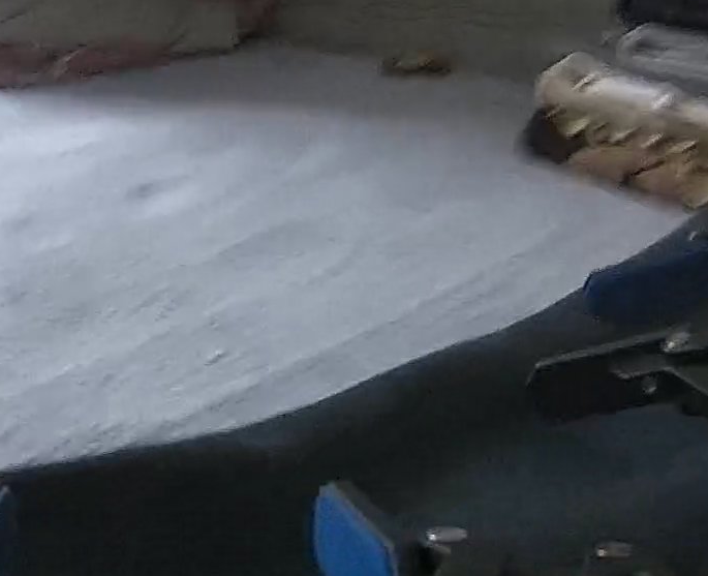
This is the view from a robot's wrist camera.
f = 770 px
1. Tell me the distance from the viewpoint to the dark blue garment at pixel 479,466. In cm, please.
25.2 centimeters.
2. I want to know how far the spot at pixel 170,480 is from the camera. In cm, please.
20.6 centimeters.
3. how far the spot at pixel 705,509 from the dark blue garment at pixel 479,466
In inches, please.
3.3 inches.
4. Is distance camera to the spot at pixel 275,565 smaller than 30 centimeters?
Yes.
